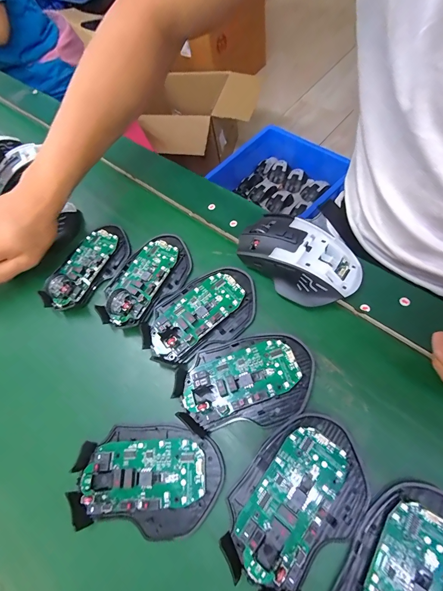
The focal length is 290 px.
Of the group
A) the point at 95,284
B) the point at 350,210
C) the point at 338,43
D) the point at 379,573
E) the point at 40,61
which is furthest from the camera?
the point at 338,43

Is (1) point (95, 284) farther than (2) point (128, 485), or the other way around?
(1) point (95, 284)

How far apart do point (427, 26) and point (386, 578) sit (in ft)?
1.140

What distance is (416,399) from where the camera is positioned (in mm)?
235

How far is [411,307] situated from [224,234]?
0.195 meters

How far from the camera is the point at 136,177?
38.5 cm

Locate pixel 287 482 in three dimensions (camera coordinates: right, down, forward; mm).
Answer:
(46, 132, 208)

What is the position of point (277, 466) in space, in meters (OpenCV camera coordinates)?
(0.041, 0.125, 0.215)

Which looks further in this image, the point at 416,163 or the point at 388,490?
the point at 416,163

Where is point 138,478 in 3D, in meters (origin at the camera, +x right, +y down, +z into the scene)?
(-0.064, 0.140, 0.225)

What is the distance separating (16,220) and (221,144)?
3.820ft

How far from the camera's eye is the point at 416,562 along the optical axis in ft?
0.585

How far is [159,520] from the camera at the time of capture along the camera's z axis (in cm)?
21.9

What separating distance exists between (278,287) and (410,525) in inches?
7.50

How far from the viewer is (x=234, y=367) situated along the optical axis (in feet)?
0.829

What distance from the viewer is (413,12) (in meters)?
0.192

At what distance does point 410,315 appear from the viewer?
256 mm

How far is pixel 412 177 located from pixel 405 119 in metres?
0.055

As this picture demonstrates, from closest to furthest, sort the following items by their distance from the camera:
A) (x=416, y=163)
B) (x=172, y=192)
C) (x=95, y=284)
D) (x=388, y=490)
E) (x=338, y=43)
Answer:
1. (x=388, y=490)
2. (x=416, y=163)
3. (x=95, y=284)
4. (x=172, y=192)
5. (x=338, y=43)

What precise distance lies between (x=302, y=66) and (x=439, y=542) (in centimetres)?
188.8

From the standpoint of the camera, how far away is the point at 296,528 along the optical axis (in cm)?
19.4

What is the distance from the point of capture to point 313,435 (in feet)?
0.721
